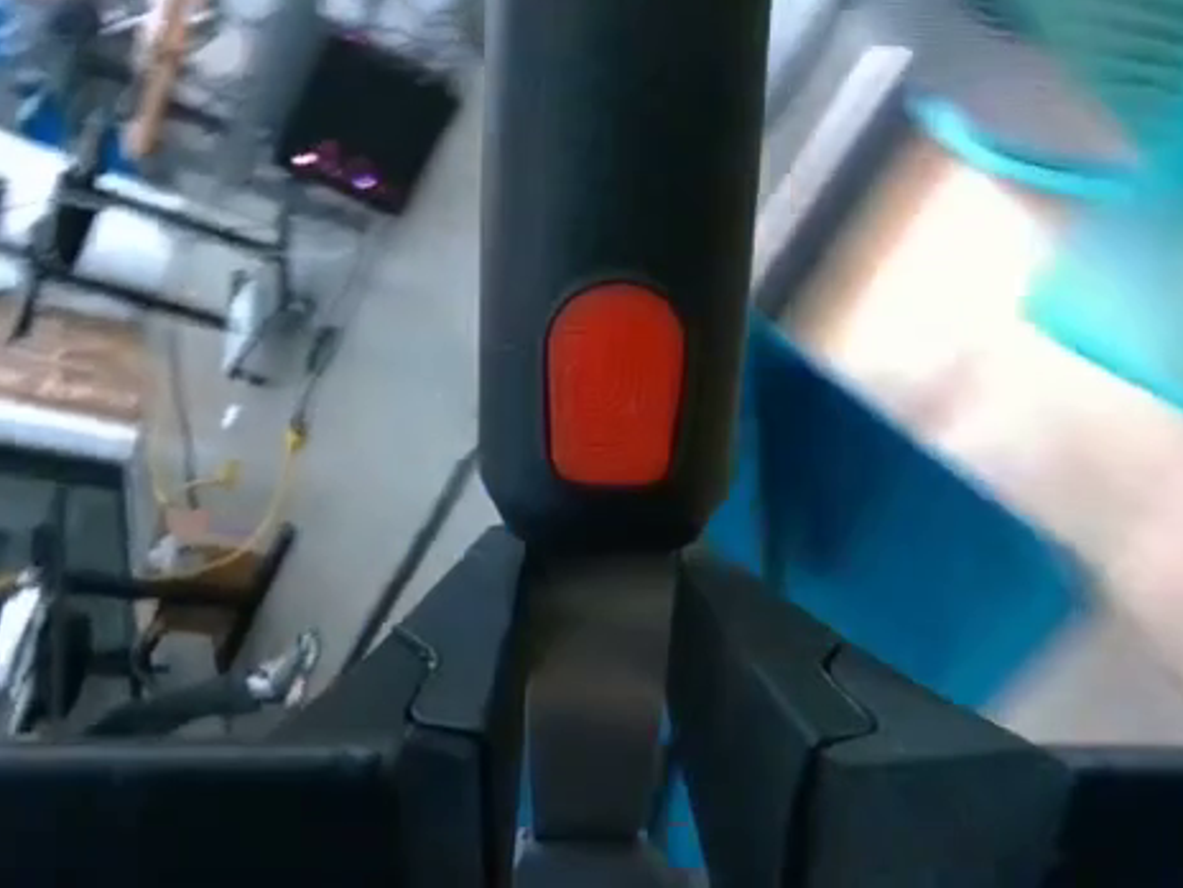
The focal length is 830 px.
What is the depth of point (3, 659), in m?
2.625
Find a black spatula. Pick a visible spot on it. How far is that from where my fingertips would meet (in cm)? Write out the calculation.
Where the fingertips would meet: at (587, 580), depth ≈ 11.0 cm
Black spatula: at (613, 353), depth ≈ 7.5 cm
Forward = object depth - fingertip depth = 7.5 - 11.0 = -3.5 cm
Right of the fingertips ≈ -0.1 cm
Down from the fingertips ≈ -2.7 cm
Total distance = sqrt(forward^2 + right^2 + down^2) = sqrt((-3.5)^2 + (-0.1)^2 + (-2.7)^2) = 4.4 cm
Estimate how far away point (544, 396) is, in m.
0.079
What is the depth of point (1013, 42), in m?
0.231
